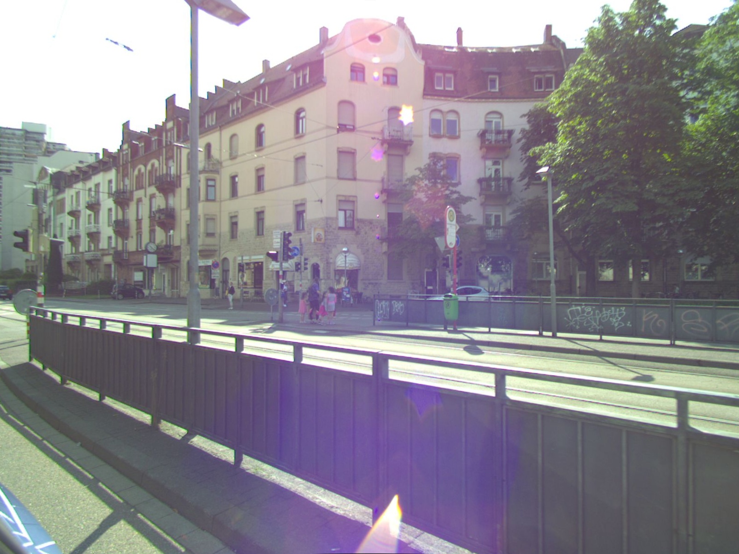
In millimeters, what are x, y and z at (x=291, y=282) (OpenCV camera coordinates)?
(-5912, 406, 34943)

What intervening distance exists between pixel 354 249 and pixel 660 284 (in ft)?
71.9

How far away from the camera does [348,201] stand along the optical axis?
32.6 m

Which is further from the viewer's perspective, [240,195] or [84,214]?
[84,214]

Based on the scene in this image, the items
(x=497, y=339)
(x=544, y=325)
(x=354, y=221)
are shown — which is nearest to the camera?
(x=497, y=339)

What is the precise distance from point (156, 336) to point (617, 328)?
12147 mm

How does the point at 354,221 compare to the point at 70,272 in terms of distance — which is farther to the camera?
the point at 70,272

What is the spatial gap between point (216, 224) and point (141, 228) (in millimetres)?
16316

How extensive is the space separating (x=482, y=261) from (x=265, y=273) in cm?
1816

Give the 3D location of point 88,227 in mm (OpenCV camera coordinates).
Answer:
(-36281, -6156, 59761)

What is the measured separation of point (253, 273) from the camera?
41.5 metres

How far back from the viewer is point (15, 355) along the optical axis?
9721 mm

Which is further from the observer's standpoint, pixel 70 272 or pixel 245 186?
pixel 70 272

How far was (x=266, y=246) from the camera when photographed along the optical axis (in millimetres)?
36477

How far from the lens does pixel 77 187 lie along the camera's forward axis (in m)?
66.4

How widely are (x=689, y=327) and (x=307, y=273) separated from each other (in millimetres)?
26024

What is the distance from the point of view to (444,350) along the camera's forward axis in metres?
10.3

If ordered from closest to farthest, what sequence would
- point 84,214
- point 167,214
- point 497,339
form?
point 497,339 → point 167,214 → point 84,214

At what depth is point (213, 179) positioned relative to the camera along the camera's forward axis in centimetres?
4116

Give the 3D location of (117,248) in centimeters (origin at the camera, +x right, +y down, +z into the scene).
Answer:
(-3079, -340, 5659)

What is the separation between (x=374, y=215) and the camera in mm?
33048

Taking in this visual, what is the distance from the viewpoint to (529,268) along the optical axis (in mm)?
34175

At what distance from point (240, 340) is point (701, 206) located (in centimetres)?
1872
